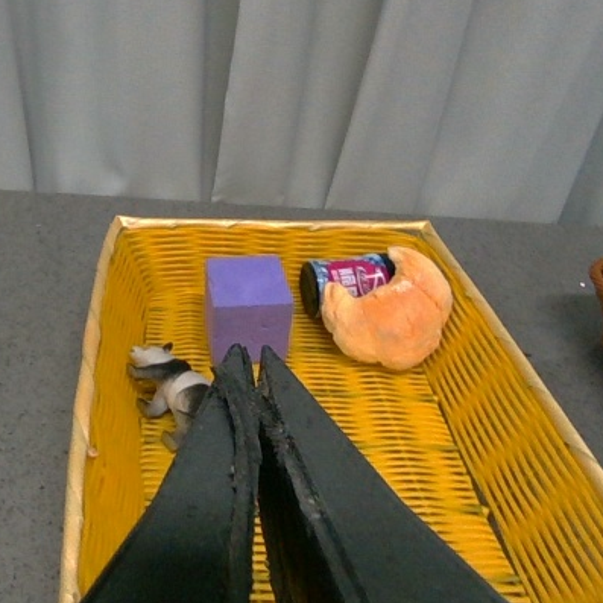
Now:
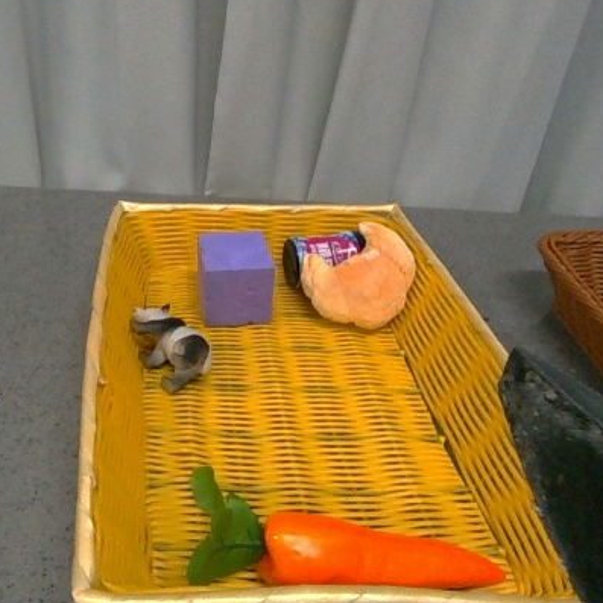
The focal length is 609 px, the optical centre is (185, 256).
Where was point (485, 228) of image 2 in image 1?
[521, 242]
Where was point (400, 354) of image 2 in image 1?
[433, 401]
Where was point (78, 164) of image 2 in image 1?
[72, 167]
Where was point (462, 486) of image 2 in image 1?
[511, 575]
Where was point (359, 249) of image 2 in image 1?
[387, 277]
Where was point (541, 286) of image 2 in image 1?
[588, 313]
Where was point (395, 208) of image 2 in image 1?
[427, 226]
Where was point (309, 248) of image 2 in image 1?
[330, 275]
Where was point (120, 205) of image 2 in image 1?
[118, 221]
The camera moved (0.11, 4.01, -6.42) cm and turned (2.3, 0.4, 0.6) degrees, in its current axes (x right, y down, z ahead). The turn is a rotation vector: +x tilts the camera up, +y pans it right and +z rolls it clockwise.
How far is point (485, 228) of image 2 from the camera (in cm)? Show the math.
In image 1: (521, 242)
Lens distortion: small
With the camera's turn undone = (521, 242) rotated by (-2.3, -0.4, -0.6) degrees = (515, 263)
Shift in y = 263 - 228 = 35 px
Pixels from centre = 263 - 256 = 7 px
Depth = (focal length * move down - pixels from centre * move ahead) / shift = (609 * 4.01 - 7 * (-6.42)) / 35 = (2442.09 - (-44.94)) / 35 = 2487.03 / 35 = 71.1 cm
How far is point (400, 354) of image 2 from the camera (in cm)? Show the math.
In image 1: (433, 401)
Lens distortion: small
With the camera's turn undone = (433, 401) rotated by (-2.3, -0.4, -0.6) degrees = (432, 424)
Shift in y = 424 - 354 = 70 px
Pixels from centre = 424 - 256 = 168 px
Depth = (focal length * move down - pixels from centre * move ahead) / shift = (609 * 4.01 - 168 * (-6.42)) / 70 = (2442.09 - (-1078.56)) / 70 = 3520.65 / 70 = 50.3 cm
